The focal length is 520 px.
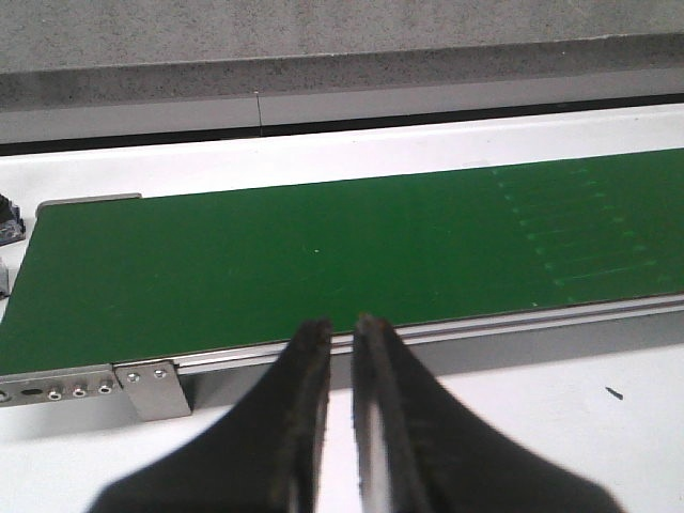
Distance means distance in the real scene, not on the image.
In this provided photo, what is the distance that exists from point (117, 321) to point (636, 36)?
1.886ft

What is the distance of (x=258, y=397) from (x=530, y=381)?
348mm

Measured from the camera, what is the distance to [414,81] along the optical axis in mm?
562

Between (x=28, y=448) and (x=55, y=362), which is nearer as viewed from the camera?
(x=55, y=362)

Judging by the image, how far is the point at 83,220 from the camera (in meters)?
0.399

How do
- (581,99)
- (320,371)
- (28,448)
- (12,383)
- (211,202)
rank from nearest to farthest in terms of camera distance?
(320,371)
(12,383)
(28,448)
(211,202)
(581,99)

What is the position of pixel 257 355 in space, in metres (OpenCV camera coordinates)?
(-0.054, 0.077, 0.329)

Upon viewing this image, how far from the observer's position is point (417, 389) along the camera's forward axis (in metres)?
0.085

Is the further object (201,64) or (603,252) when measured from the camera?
(201,64)

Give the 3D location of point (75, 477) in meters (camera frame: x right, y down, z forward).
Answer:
(-0.169, 0.155, 0.334)

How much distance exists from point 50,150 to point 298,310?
15.46 inches

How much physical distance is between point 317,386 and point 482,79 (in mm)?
545

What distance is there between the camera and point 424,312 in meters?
0.344

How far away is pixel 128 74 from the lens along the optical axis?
0.510 m

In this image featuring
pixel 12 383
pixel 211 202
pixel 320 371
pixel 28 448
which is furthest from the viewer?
pixel 211 202

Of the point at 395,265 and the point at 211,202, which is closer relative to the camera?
the point at 395,265

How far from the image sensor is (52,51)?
0.519m

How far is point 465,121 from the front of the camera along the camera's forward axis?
2.020 feet

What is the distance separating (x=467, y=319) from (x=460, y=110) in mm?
342

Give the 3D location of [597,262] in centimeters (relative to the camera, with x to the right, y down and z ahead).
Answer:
(18.1, 2.1, 37.4)

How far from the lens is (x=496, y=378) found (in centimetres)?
38.6

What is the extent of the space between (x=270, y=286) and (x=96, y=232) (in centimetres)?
14.3

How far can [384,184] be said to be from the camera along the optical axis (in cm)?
43.3
